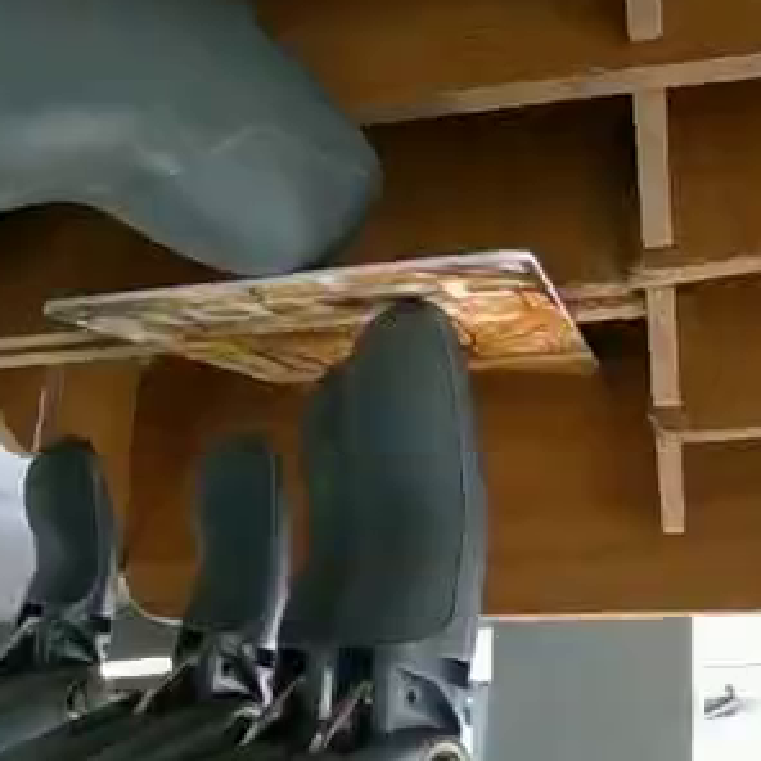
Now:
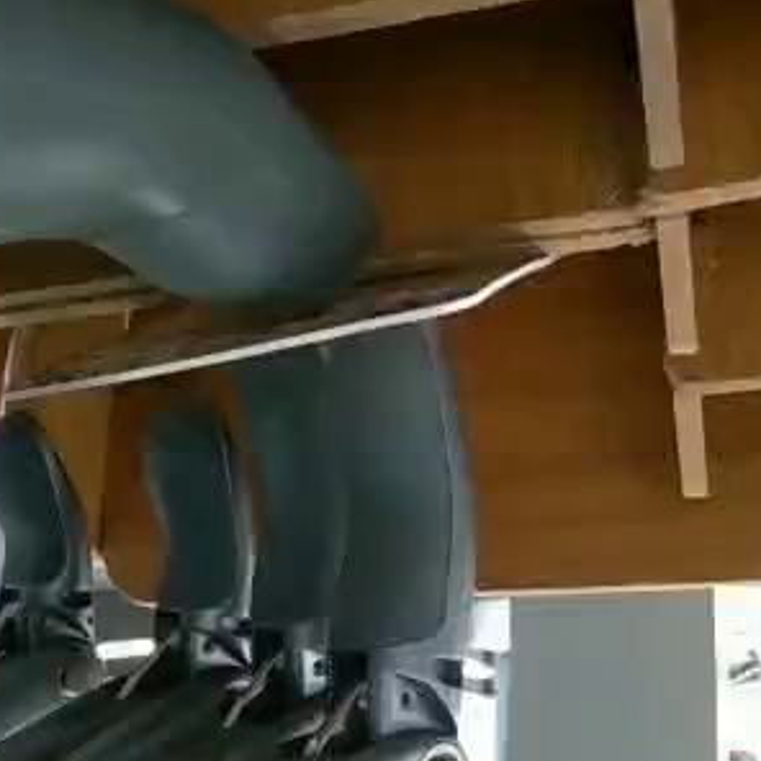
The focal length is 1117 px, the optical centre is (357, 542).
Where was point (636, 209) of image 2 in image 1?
[629, 282]
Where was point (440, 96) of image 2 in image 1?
[458, 177]
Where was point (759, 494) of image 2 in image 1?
[732, 533]
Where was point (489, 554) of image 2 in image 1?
[491, 576]
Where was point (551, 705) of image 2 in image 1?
[534, 732]
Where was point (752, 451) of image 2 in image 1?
[725, 494]
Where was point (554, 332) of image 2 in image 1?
[551, 383]
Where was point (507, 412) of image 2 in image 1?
[508, 455]
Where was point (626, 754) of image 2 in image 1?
out of view
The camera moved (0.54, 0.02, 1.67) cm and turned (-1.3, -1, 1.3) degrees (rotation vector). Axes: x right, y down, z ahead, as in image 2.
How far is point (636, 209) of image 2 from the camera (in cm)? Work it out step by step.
In image 1: (629, 282)
Lens distortion: small
With the camera's turn undone = (629, 282) rotated by (1.3, 1, -1.3) degrees = (645, 248)
Parallax in y = 248 - 209 = 39 px
Pixels from centre = 248 - 542 = -294 px
Depth = (focal length × move down - pixels from centre × move ahead) / parallax = (1117 × 0.02 - (-294) × 1.67) / 39 = (22.34 - (-490.98)) / 39 = 513.32 / 39 = 13.2 cm
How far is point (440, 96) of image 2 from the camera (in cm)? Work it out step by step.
In image 1: (458, 177)
Lens distortion: small
With the camera's turn undone = (458, 177) rotated by (1.3, 1, -1.3) degrees = (470, 146)
Parallax in y = 146 - 96 = 50 px
Pixels from centre = 146 - 542 = -396 px
Depth = (focal length × move down - pixels from centre × move ahead) / parallax = (1117 × 0.02 - (-396) × 1.67) / 50 = (22.34 - (-661.32)) / 50 = 683.66 / 50 = 13.7 cm
